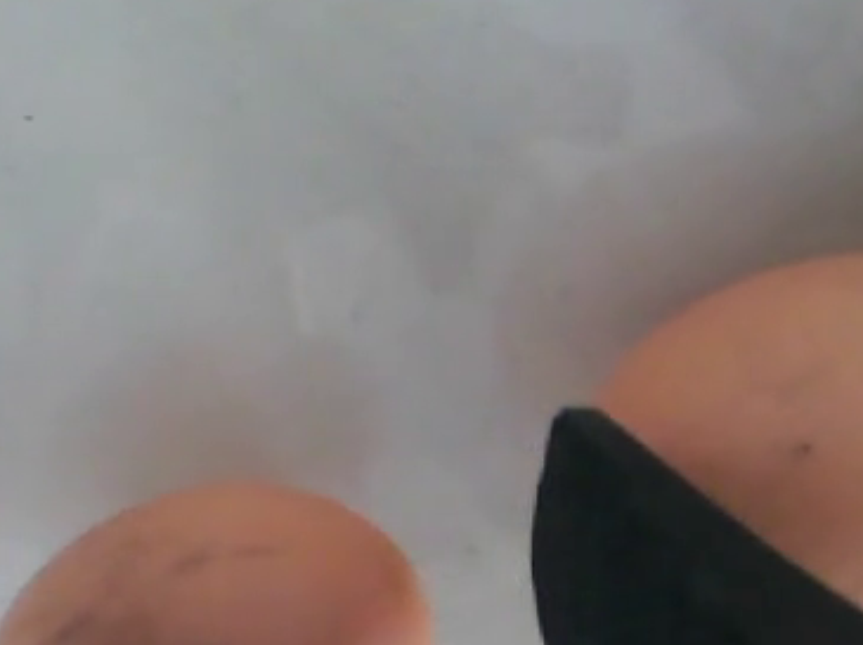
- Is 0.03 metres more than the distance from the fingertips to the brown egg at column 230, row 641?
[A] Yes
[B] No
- [A] Yes
